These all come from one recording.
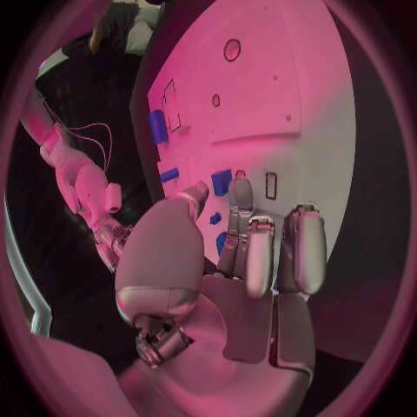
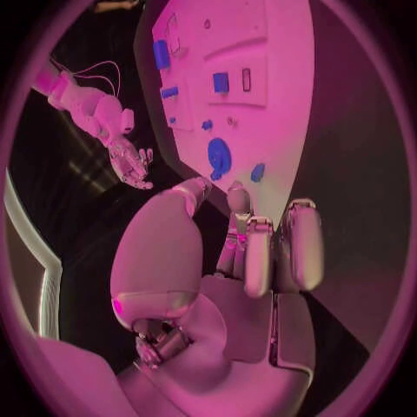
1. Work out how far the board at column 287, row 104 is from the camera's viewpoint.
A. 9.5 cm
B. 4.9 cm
A. 9.5 cm
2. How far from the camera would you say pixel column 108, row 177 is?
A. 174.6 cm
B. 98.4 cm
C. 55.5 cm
B. 98.4 cm
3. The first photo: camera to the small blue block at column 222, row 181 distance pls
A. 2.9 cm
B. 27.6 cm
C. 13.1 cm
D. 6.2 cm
C. 13.1 cm
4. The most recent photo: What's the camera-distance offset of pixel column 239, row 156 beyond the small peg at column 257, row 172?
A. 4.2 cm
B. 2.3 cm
A. 4.2 cm
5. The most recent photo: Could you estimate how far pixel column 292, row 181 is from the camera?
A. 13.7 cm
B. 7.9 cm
A. 13.7 cm
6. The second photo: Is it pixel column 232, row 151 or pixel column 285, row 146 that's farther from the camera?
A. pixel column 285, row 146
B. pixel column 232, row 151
B. pixel column 232, row 151
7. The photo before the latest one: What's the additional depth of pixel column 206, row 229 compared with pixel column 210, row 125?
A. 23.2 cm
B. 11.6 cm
B. 11.6 cm
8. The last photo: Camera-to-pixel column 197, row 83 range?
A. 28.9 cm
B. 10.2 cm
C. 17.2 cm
C. 17.2 cm
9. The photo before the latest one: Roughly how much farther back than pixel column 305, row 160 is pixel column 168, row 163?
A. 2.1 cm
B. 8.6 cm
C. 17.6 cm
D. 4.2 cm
C. 17.6 cm
